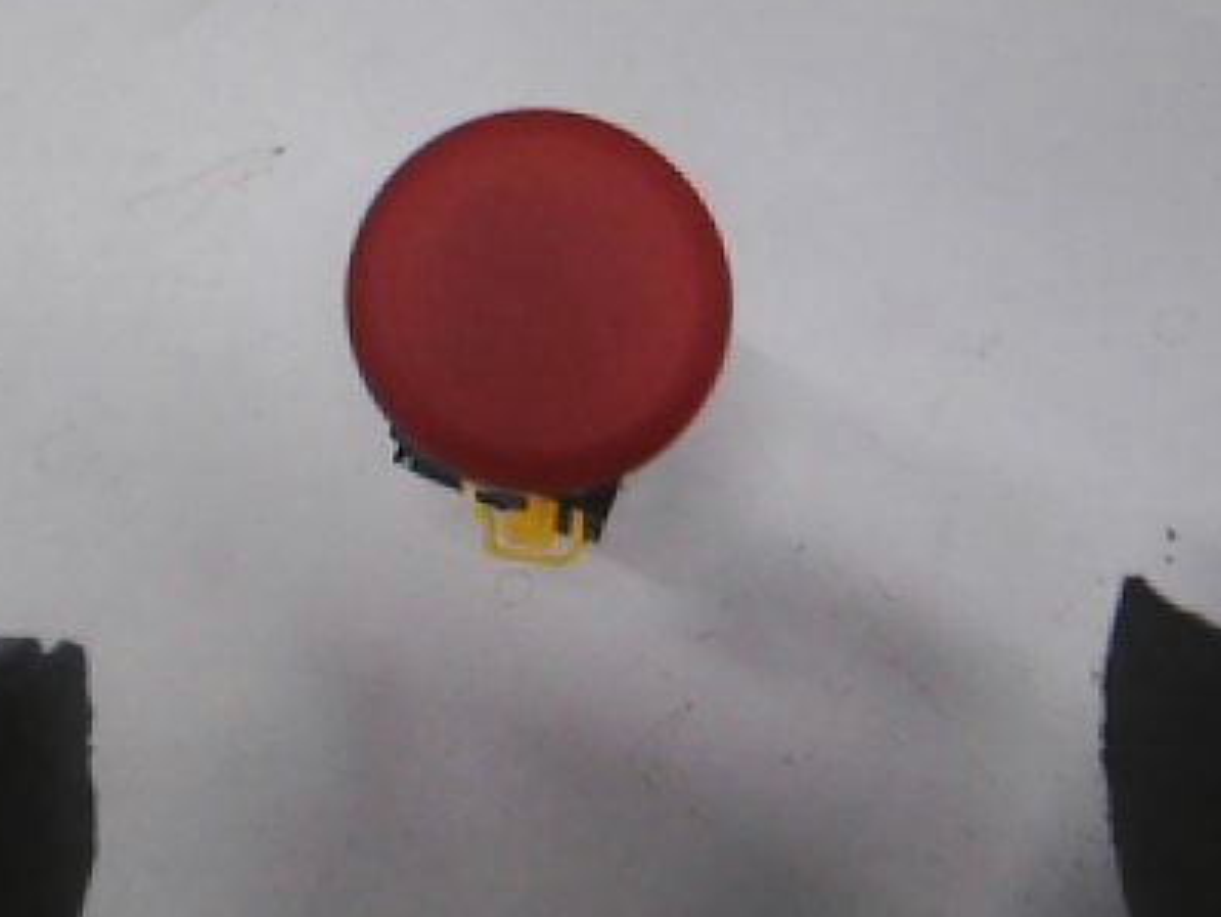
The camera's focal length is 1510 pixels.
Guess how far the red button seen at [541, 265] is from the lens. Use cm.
Approximately 14.9 cm
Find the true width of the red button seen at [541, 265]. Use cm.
Approximately 3.8 cm
